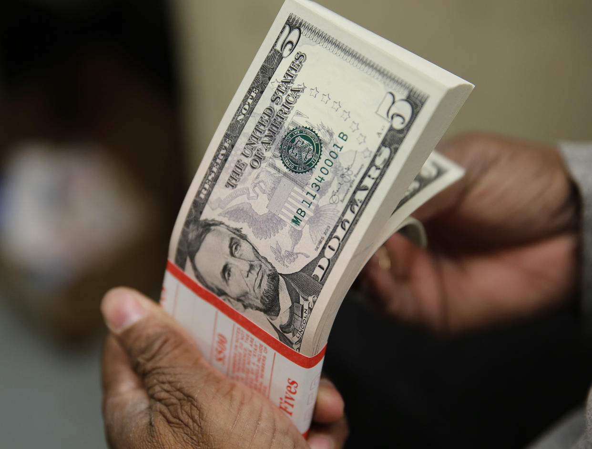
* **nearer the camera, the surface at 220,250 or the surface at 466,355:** surface at 220,250
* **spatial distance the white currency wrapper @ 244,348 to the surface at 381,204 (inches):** 2.8
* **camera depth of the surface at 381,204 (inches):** 8.4
